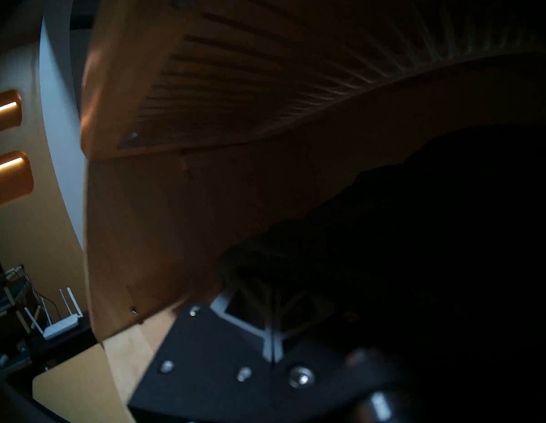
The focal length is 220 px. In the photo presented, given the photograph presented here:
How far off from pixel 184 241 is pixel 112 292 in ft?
0.27

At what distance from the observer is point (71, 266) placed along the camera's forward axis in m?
1.47

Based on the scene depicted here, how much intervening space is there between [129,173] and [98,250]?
7.4 cm

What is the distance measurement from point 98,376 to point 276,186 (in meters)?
0.48

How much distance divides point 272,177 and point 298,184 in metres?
0.06

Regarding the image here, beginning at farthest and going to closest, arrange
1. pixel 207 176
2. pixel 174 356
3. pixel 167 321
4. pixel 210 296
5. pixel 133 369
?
pixel 207 176 → pixel 210 296 → pixel 167 321 → pixel 133 369 → pixel 174 356

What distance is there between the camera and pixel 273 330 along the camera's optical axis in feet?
0.23

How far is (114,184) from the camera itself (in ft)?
0.60

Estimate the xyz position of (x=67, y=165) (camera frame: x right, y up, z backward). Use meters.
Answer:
(-1.131, 0.249, -1.028)

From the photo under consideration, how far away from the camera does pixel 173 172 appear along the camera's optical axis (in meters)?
0.22

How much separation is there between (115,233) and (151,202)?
1.70 inches

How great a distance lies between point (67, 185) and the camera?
40.55 inches

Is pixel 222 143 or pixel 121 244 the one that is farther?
pixel 222 143

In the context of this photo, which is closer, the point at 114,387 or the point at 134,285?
the point at 134,285

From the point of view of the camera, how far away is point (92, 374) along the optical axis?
32.9cm

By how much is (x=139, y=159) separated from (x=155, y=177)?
22mm

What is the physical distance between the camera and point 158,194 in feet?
0.69

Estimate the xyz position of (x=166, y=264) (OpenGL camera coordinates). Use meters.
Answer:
(-0.107, -0.054, -0.215)

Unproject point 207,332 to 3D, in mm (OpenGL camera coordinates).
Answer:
(-21, -39, -68)

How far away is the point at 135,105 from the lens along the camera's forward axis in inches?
3.93

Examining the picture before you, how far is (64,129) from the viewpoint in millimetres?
1007

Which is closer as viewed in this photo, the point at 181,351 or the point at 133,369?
the point at 181,351

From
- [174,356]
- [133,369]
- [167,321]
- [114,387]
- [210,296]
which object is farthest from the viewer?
[114,387]
